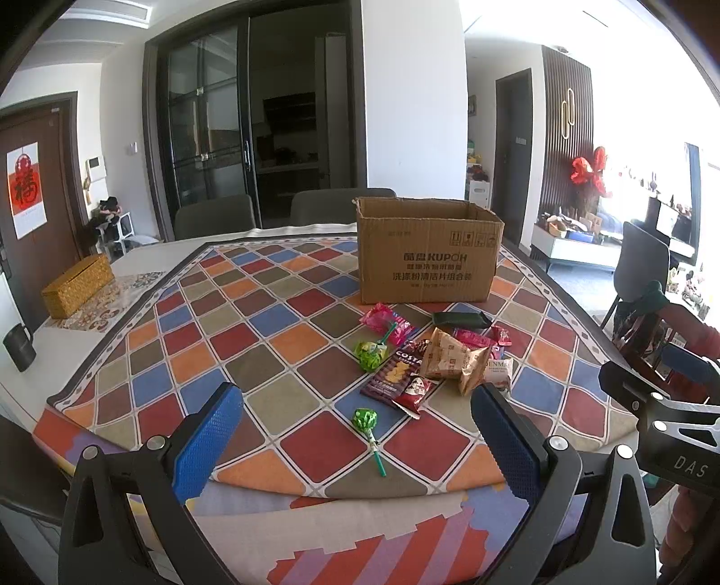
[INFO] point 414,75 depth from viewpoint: 111.9 cm.
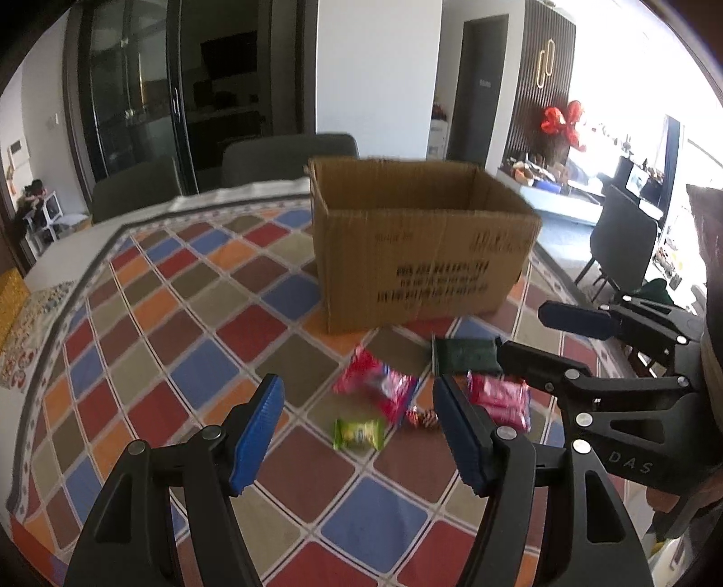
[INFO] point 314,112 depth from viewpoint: 108.4 cm.
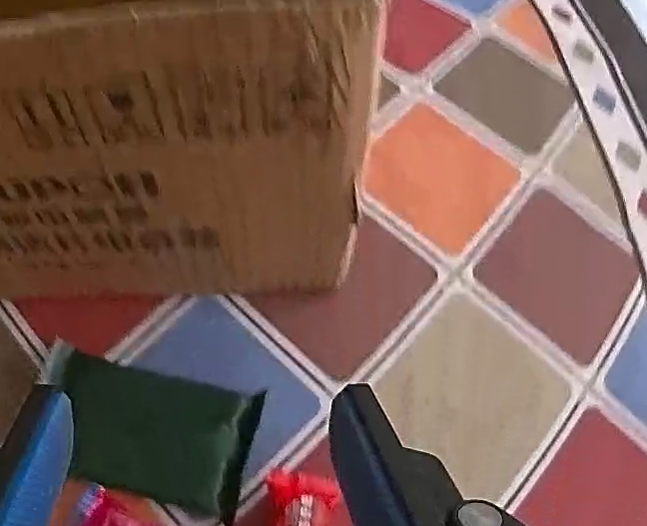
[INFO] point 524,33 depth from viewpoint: 34.5 cm.
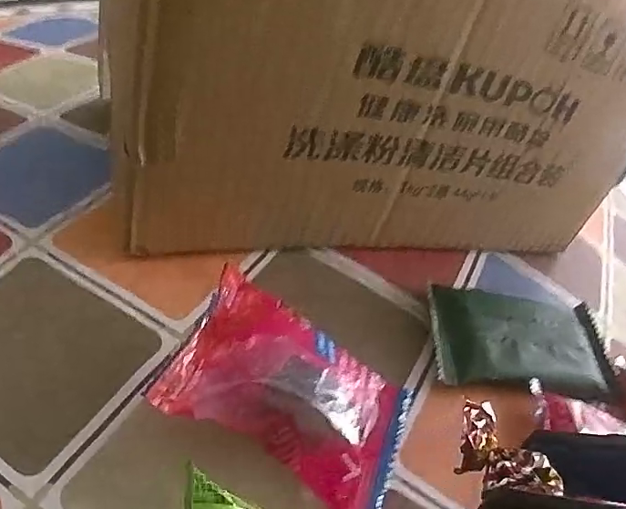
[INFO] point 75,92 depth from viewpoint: 30.1 cm.
